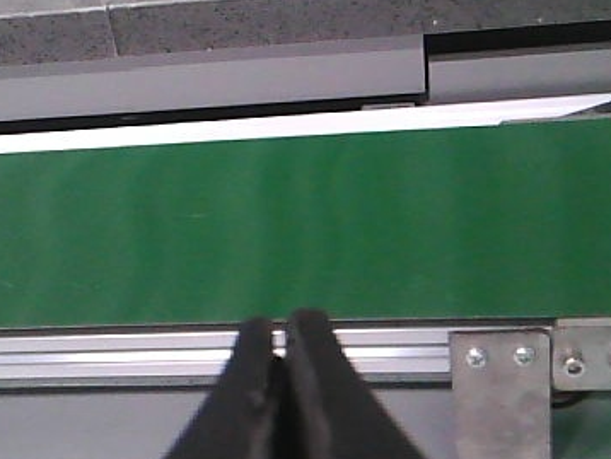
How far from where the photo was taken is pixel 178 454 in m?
0.082

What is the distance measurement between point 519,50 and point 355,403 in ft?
1.783

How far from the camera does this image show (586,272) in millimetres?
314

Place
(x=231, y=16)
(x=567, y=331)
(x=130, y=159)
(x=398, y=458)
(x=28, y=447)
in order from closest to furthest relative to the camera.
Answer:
(x=398, y=458)
(x=567, y=331)
(x=28, y=447)
(x=130, y=159)
(x=231, y=16)

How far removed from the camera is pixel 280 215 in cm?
37.0

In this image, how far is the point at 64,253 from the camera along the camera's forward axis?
36.2 cm

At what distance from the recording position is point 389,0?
1.838 ft

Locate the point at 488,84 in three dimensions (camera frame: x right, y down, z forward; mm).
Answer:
(133, -105, 607)

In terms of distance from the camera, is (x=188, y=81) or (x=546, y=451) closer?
(x=546, y=451)

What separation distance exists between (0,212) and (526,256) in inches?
9.52

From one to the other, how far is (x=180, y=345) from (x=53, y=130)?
0.391 meters

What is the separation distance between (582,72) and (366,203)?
0.982 feet

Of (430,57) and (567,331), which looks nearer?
(567,331)

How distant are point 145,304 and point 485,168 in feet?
0.543

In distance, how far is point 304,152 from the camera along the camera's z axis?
41.7 cm

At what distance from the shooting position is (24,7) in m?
0.603

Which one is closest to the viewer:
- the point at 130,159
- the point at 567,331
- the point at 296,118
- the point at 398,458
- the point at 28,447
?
the point at 398,458

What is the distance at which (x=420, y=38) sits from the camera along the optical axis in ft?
1.922

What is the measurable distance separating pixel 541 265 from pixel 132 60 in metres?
0.390

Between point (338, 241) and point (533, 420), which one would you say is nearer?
point (533, 420)

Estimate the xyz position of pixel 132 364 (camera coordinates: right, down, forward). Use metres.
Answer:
(-0.065, 0.050, 0.319)

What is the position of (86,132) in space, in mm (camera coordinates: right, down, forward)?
(-168, -74, 636)

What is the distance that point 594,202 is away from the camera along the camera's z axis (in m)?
0.352
